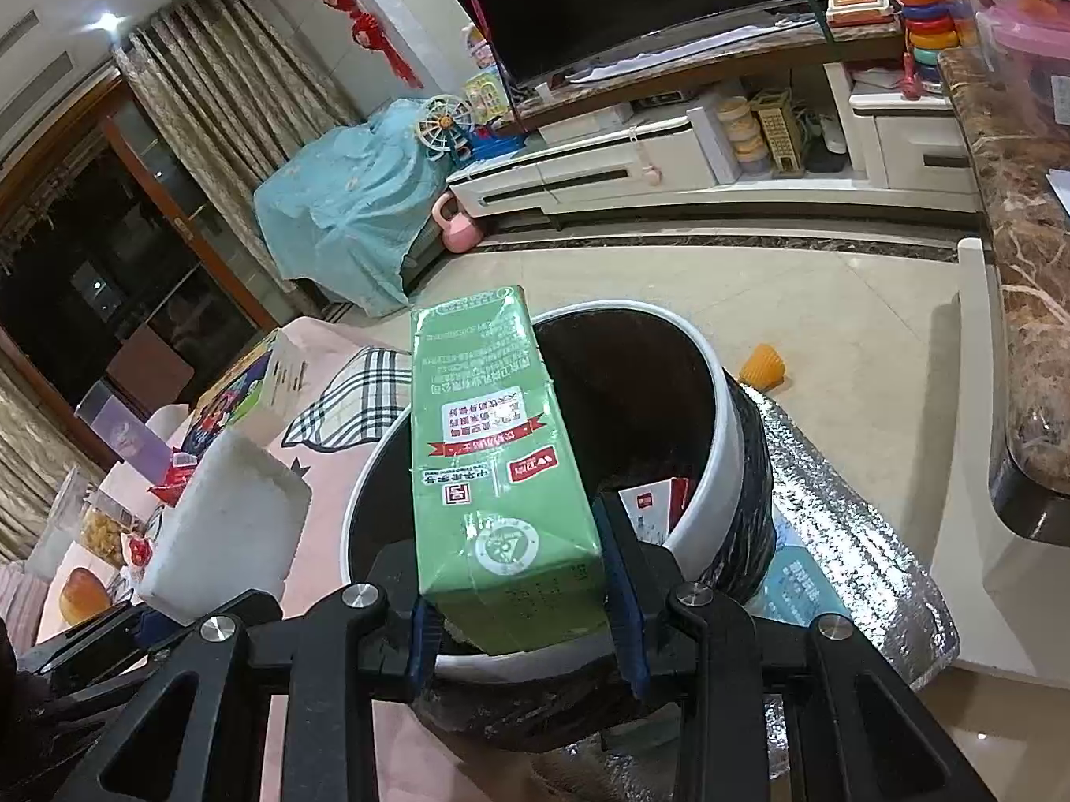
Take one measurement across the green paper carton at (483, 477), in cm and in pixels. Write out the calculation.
Actual size ≈ 3.2 cm
Endpoints: (412, 496), (573, 454)
Size in the image = √((573 − 412)² + (496 − 454)²) = 166 px
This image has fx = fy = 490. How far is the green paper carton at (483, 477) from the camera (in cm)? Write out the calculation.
Depth = focal length × actual size / size in the image = 490 × 3.2 / 166 = 9.4 cm
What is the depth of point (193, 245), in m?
2.29
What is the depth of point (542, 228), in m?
1.77
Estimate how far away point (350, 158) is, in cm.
197.8
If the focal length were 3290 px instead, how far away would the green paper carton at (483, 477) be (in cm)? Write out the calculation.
Depth = focal length × actual size / size in the image = 3290 × 3.2 / 166 = 63.4 cm
